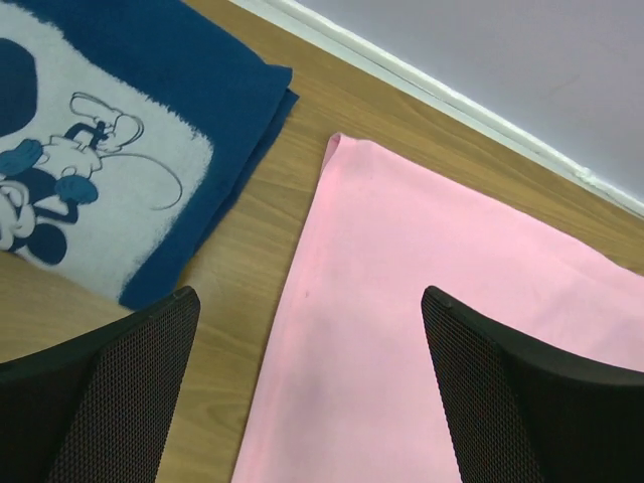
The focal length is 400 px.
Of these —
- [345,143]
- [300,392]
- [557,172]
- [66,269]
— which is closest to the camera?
[66,269]

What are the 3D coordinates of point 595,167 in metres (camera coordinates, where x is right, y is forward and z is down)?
(0.278, 0.401, -0.081)

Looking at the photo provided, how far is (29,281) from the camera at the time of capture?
0.260 metres

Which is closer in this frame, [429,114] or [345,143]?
[345,143]

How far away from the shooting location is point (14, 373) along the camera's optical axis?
0.070m

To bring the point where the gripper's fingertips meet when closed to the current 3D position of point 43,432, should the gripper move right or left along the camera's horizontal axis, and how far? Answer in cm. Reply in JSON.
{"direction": "left", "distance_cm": 4.3}

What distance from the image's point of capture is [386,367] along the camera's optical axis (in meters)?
0.315

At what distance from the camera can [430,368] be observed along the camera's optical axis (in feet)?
1.066

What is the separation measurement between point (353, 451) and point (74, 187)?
26.8 cm

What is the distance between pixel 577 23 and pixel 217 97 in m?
0.261

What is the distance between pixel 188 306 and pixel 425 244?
0.243 metres

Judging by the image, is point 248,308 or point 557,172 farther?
point 557,172

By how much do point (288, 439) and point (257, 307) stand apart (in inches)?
3.91

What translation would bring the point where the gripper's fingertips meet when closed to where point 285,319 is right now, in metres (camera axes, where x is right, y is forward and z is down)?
(-0.024, 0.151, 0.037)

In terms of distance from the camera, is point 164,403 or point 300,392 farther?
point 300,392

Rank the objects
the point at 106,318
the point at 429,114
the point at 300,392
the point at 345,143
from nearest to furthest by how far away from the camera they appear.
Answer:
the point at 106,318 < the point at 300,392 < the point at 345,143 < the point at 429,114

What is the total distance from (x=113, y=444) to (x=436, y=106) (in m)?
0.360

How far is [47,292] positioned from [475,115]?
382 millimetres

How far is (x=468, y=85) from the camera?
1.201 ft

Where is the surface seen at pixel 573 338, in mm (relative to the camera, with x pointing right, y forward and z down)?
(234, 367, 87)

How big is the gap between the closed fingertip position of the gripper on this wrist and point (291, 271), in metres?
0.158

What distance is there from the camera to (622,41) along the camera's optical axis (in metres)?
0.276

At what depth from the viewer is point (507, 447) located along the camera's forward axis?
8.1 cm

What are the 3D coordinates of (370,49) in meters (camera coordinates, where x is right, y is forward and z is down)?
(0.042, 0.355, -0.178)

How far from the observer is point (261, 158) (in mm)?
308

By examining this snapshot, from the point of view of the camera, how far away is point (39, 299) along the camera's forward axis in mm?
260

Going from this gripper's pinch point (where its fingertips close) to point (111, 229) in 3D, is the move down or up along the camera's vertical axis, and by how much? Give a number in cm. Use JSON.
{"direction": "up", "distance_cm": 2.9}
